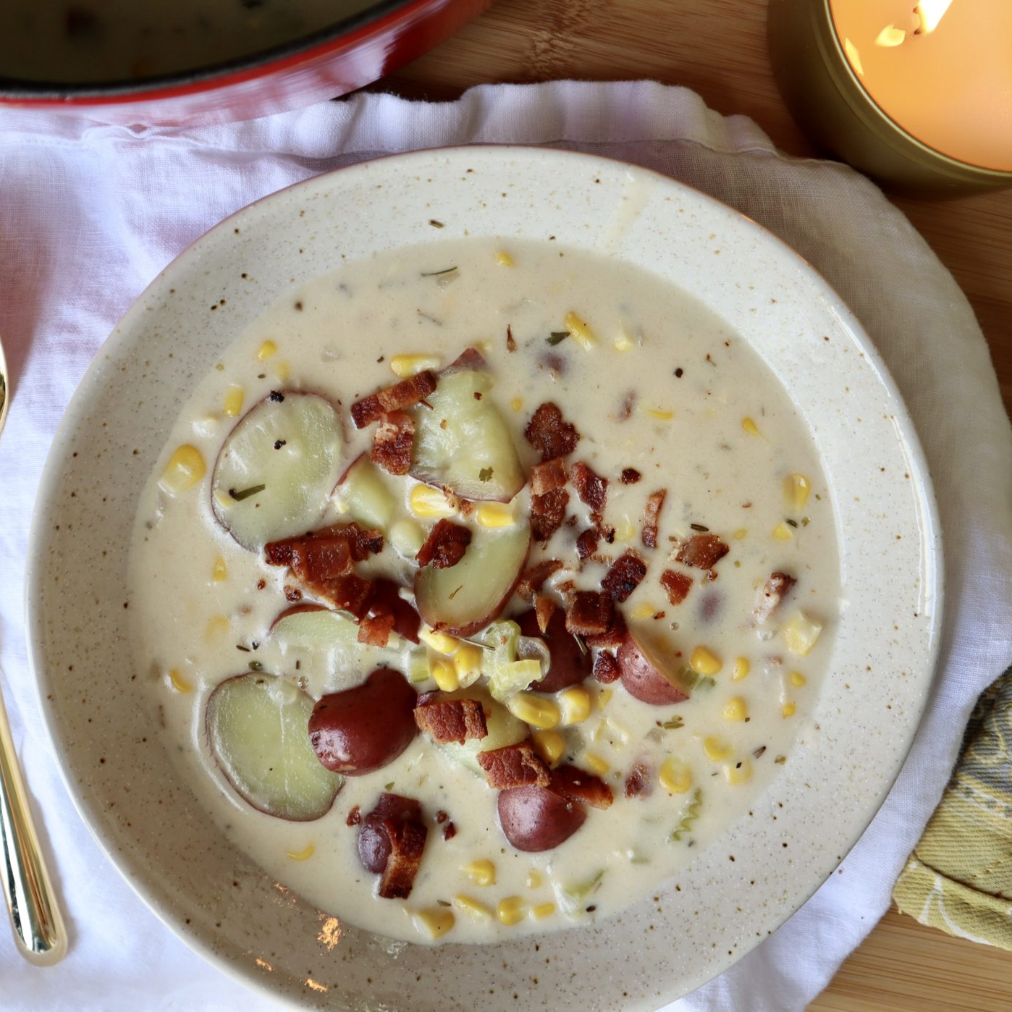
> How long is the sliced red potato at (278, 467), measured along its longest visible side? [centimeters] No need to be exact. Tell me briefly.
Probably 4 cm.
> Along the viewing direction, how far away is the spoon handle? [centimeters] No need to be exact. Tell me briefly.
Somewhere near 39 cm.
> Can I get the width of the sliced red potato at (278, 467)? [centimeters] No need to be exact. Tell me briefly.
3 cm, roughly.
